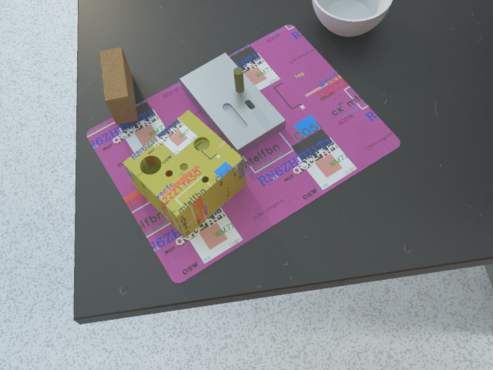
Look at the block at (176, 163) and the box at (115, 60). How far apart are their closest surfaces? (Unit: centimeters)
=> 8.3
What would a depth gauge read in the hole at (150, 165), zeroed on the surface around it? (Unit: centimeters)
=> 2.8
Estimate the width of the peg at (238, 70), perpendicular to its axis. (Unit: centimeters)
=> 1.3
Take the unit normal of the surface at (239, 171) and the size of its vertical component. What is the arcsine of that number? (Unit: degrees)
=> 0
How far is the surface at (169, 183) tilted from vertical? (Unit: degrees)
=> 90
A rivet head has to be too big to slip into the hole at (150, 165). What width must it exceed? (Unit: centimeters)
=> 2.7
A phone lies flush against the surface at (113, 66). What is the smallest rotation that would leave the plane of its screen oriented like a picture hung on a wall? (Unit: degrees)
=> 90
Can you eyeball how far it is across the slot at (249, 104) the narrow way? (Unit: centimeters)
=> 0.9
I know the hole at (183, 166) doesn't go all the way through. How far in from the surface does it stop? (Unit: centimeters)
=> 0.4
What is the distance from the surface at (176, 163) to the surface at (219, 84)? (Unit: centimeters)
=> 17.0
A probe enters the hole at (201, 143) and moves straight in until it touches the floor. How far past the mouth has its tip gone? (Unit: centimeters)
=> 0.7
